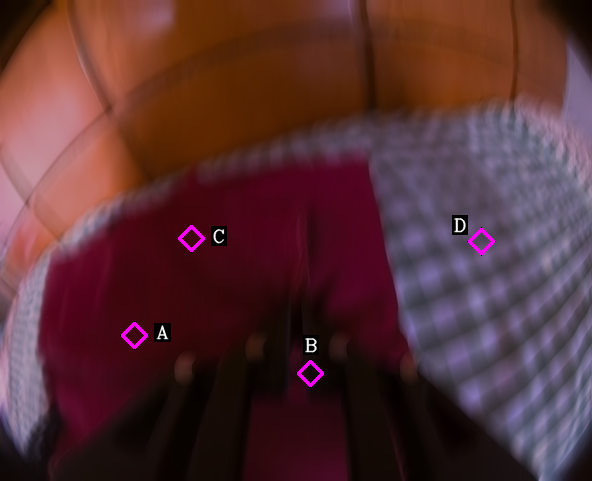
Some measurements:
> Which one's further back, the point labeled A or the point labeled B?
the point labeled A
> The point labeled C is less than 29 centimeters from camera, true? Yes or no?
yes
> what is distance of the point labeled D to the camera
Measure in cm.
15 centimeters
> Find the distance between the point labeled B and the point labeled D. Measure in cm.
18 centimeters
